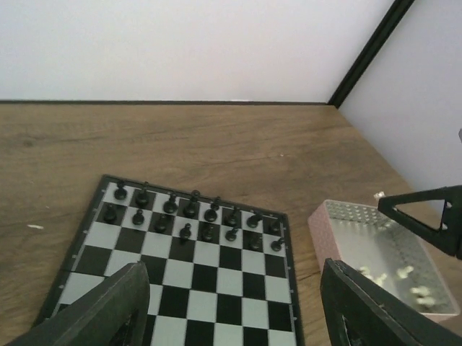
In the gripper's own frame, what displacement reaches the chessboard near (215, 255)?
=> Left: 0.024m; down: 0.173m; forward: 0.213m.
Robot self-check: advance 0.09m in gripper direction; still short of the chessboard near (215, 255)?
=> Yes.
